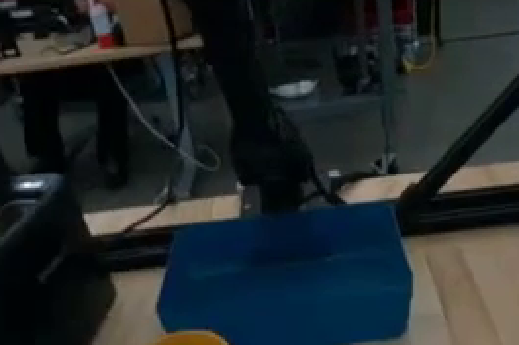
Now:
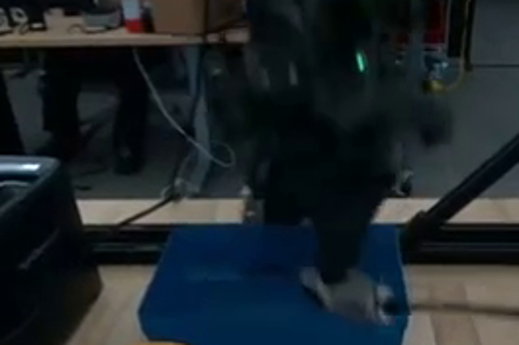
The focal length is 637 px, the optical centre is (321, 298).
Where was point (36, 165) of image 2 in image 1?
[38, 183]
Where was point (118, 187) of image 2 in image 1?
[110, 201]
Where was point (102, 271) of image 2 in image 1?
[114, 278]
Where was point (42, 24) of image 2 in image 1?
[14, 50]
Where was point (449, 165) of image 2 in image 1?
[432, 139]
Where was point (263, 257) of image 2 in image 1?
[266, 246]
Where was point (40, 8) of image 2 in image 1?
[10, 35]
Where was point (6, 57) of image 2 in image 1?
out of view
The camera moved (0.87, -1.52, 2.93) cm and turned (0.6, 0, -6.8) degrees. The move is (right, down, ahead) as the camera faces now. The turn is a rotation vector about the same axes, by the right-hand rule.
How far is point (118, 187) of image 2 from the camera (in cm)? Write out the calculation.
Same point in image 1: (110, 201)
Lens distortion: small
Corrected for the turn = (110, 201) rotated by (-0.6, 0, 6.8) degrees = (123, 184)
Shift in x = 123 - 118 = 5 px, too small to triangulate
Estimated depth ~ 326.2 cm
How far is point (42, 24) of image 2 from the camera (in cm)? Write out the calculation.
Same point in image 1: (14, 50)
Lens distortion: small
Corrected for the turn = (14, 50) rotated by (-0.6, 0, 6.8) degrees = (46, 23)
Shift in x = 46 - 42 = 4 px, too small to triangulate
Estimated depth ~ 296.0 cm
